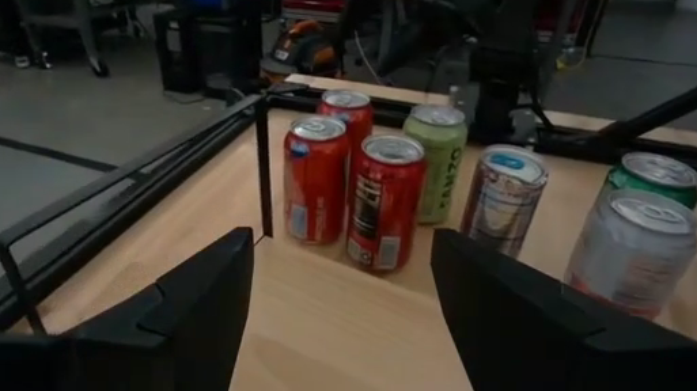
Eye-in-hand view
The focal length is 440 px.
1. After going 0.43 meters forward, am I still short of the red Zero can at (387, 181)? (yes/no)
No.
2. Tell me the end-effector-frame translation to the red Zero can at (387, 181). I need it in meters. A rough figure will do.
0.06 meters right; 0.08 meters down; 0.25 meters forward.
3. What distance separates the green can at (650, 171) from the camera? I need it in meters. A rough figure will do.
About 0.36 meters.
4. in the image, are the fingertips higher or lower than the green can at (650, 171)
Lower.
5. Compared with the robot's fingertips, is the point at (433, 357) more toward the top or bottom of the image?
Bottom.
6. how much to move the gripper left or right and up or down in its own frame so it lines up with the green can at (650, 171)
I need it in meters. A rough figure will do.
0.27 meters right; 0.06 meters down.
